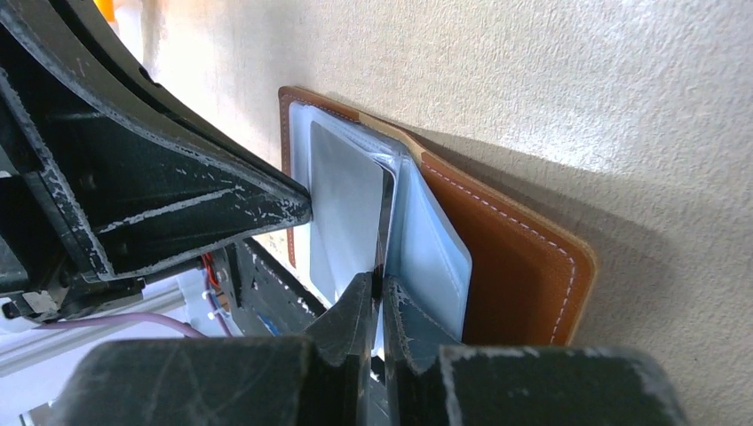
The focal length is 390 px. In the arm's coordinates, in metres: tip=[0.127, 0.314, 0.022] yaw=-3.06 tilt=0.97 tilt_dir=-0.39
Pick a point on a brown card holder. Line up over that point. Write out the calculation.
Brown card holder: at (535, 262)
Going straight down, the gripper lands at: (404, 275)
Offset right in the image ≈ 0.055 m
Offset up in the image ≈ 0.034 m
Image right, in the arm's axes = (cos(yaw), sin(yaw)) = (cos(-3.06), sin(-3.06)) = (-0.997, -0.082)
Image up, in the arm's axes = (-sin(yaw), cos(yaw)) = (0.082, -0.997)
Move = offset right × image right + offset up × image up = 0.055 × (-0.997, -0.082) + 0.034 × (0.082, -0.997) = (-0.052, -0.038) m
Target = tip + move = (0.127, 0.314) + (-0.052, -0.038) = (0.075, 0.276) m
Distance to move = √((-0.052)² + (-0.038)²) = 0.064 m
Already lined up (within 0.02 m)? 0.064 ≥ 0.02, so no
